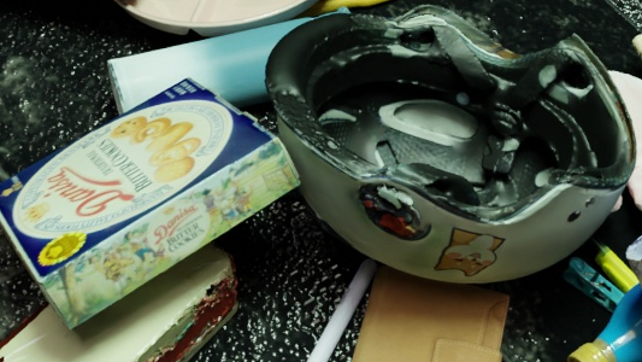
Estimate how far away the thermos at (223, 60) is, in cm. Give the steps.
Edges: (107, 63), (314, 18)
Actual span across the line of sight ≈ 17.9 cm
Apparent span = √((314 - 107)² + (63 - 18)²) = 212 px
Focal length ≈ 1110 px
Distance from the camera = focal length · actual span / apparent span = 1110 · 17.9 / 212 = 93.7 cm
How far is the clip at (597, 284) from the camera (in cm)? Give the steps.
Edges: (567, 264), (619, 302)
Actual span across the line of sight ≈ 5.0 cm
Apparent span = √((619 - 567)² + (302 - 264)²) = 64 px
Distance from the camera = focal length · actual span / apparent span = 1110 · 5.0 / 64 = 86.7 cm
